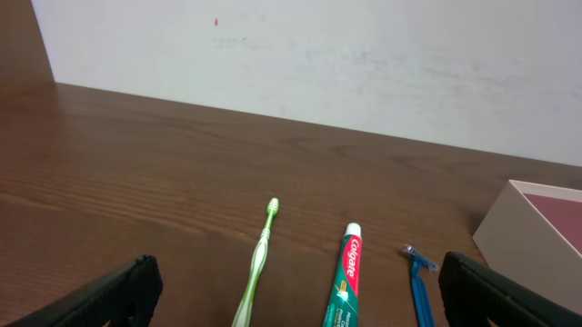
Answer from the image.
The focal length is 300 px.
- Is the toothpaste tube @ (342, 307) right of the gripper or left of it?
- right
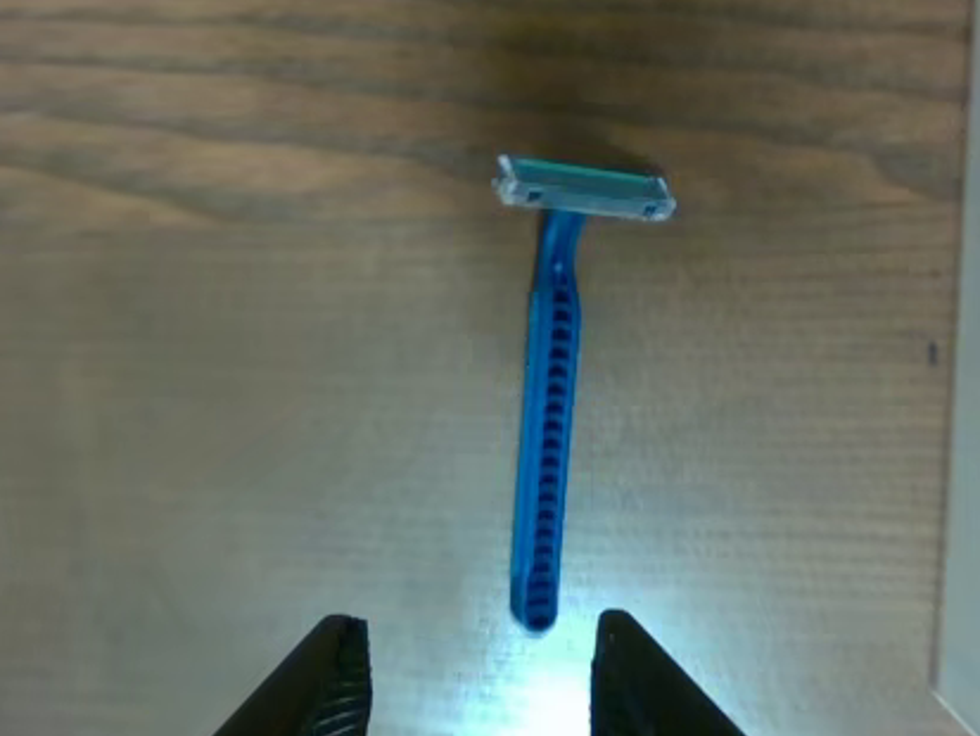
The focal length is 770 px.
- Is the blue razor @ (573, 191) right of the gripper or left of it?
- right
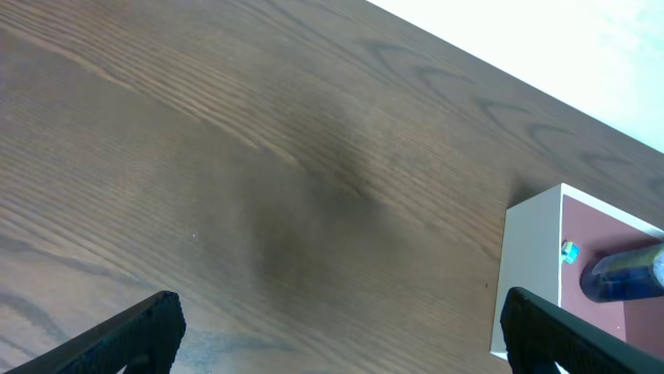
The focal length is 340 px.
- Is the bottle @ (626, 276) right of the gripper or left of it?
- right
